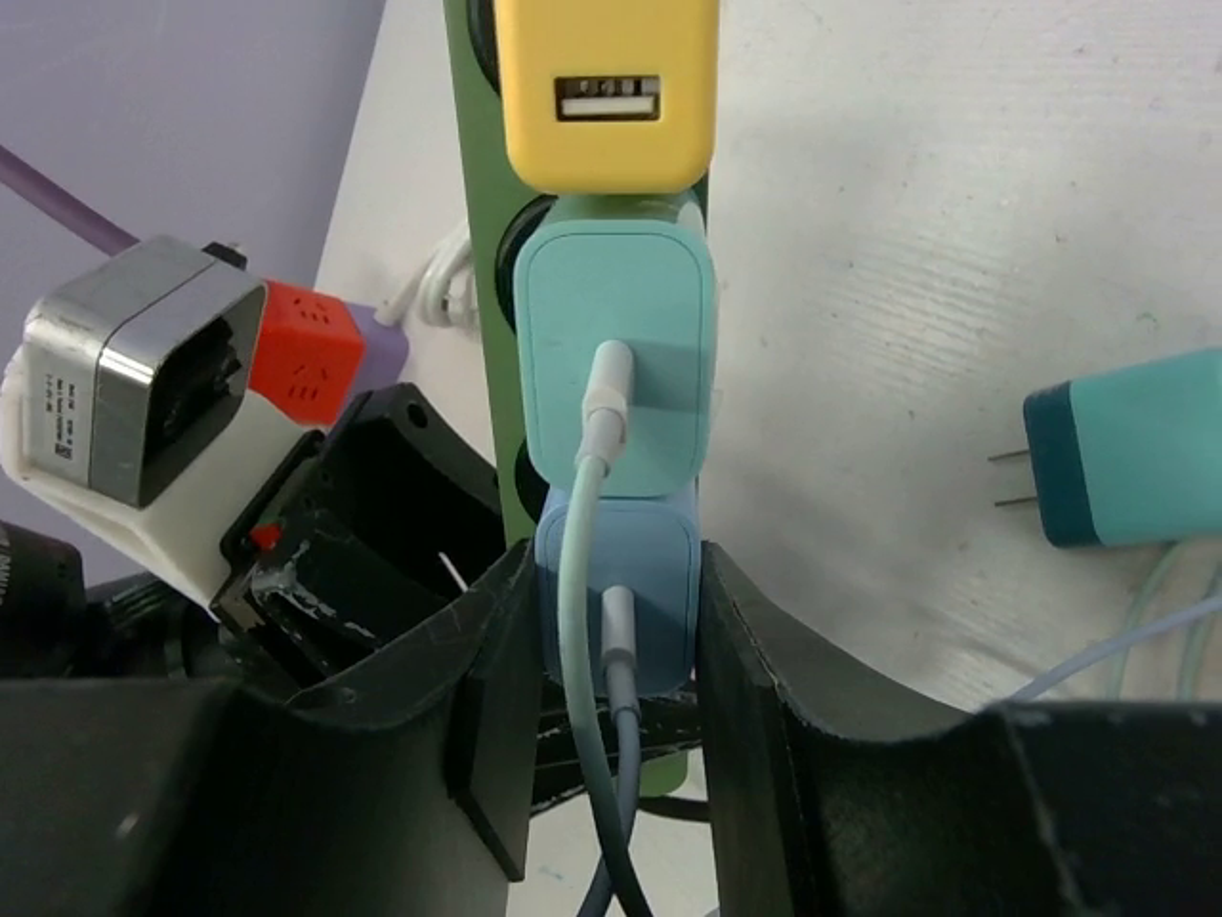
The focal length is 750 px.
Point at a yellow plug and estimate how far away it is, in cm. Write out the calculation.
Pixel: (608, 81)
Endpoints: (503, 97), (715, 97)
Size in pixels = 715 - 503 = 212 px
True size ≈ 2.8 cm
Depth = focal length * true size / size in pixels = 750 * 2.8 / 212 = 9.9 cm
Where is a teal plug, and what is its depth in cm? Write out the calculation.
Pixel: (1127, 440)
Endpoints: (1120, 371), (1147, 541)
Size in pixels = sqrt((1147 - 1120)^2 + (541 - 371)^2) = 172 px
True size ≈ 4.0 cm
Depth = focal length * true size / size in pixels = 750 * 4.0 / 172 = 17.4 cm
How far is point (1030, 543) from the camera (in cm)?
21.0
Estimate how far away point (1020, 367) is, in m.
0.21
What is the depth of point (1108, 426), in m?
0.17
